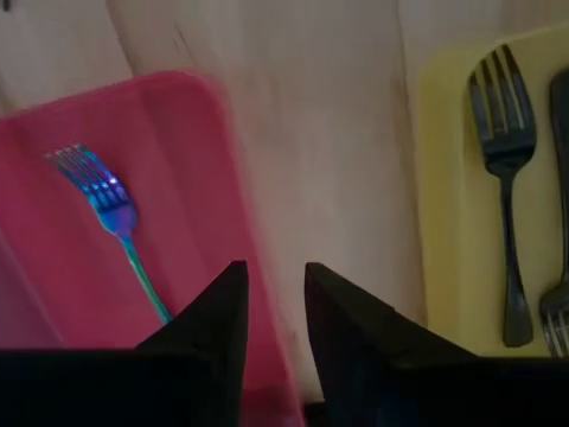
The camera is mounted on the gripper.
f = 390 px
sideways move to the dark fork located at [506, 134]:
right 12.7 cm
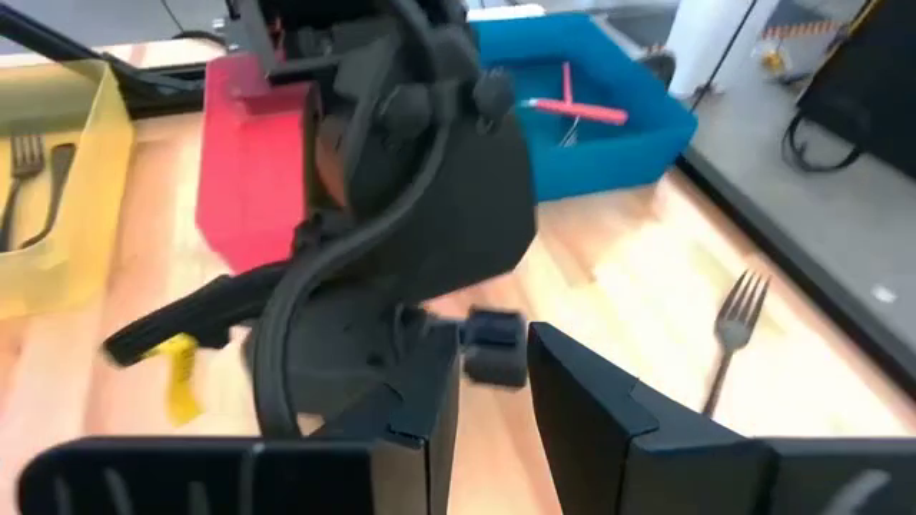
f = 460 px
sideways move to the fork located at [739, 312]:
right 21.2 cm
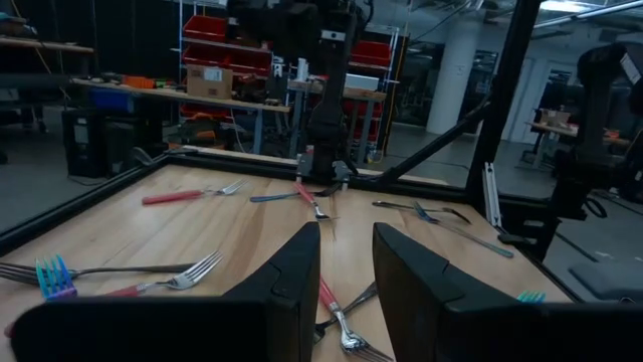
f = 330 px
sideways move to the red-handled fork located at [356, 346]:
right 2.1 cm
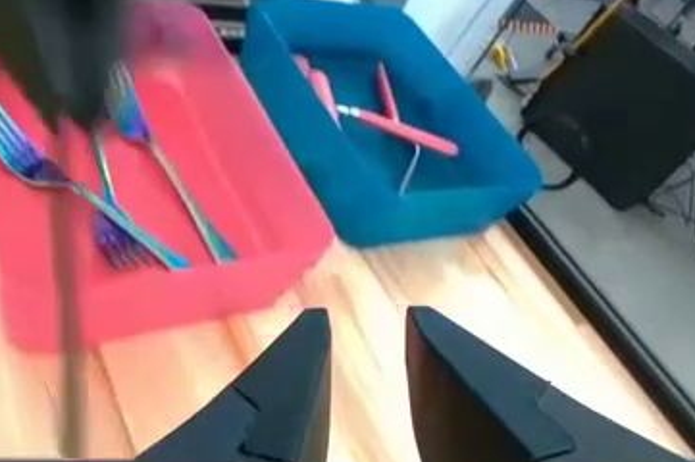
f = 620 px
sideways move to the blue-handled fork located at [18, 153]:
left 20.1 cm
